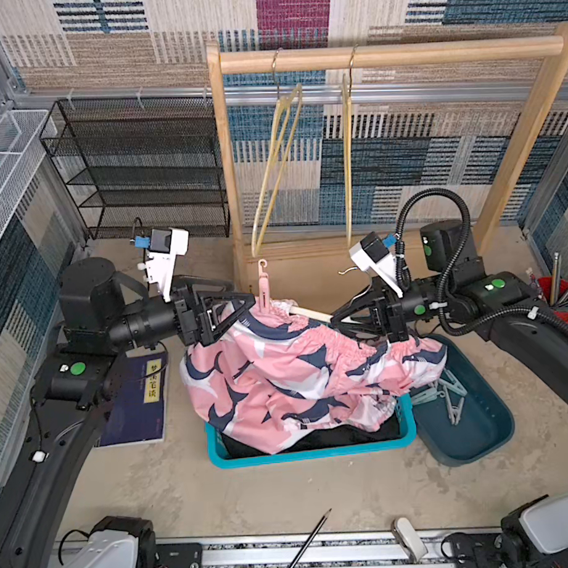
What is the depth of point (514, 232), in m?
1.230
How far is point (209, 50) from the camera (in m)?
0.637
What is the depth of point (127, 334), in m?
0.568
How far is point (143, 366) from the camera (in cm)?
96.4
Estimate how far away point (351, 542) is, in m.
0.787
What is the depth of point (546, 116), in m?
0.761
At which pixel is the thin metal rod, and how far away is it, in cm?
(319, 527), 78.9 cm
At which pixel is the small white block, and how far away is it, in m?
(406, 537), 0.753 m
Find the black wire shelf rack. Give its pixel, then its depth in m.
(134, 168), 1.116 m
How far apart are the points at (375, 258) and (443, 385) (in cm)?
43.4
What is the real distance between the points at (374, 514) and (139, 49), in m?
0.950
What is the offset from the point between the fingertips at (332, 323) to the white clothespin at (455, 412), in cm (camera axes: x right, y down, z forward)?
25.6, 19.2, 20.2
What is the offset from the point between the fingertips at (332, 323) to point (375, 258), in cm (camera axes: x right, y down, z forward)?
5.4, -9.5, -5.6
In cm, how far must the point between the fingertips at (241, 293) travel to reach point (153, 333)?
13.1
